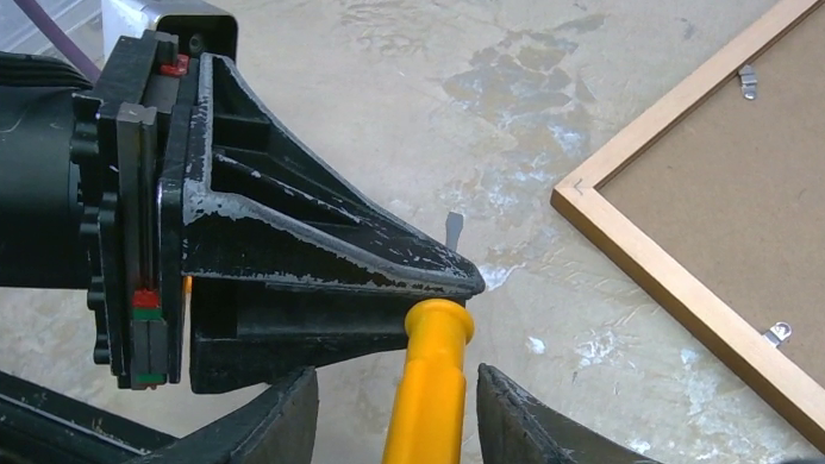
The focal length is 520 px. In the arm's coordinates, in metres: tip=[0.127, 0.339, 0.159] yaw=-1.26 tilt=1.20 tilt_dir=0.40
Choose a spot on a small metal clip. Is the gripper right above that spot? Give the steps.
Small metal clip: pixel (747, 74)
Going straight down, the gripper lands at: (452, 434)
Error right in the image ≈ 0.181 m
Error up in the image ≈ 0.196 m
Image right, in the arm's axes = (cos(yaw), sin(yaw)) = (cos(-1.26), sin(-1.26)) = (0.306, -0.952)
Image up, in the arm's axes = (-sin(yaw), cos(yaw)) = (0.952, 0.306)
Move = error right × image right + error up × image up = 0.181 × (0.306, -0.952) + 0.196 × (0.952, 0.306) = (0.242, -0.112) m
Target = tip + move = (0.127, 0.339) + (0.242, -0.112) = (0.369, 0.227) m
Distance to move = √(0.242² + (-0.112)²) = 0.267 m
Lined up (within 0.02 m)? 0.267 ≥ 0.02, so no
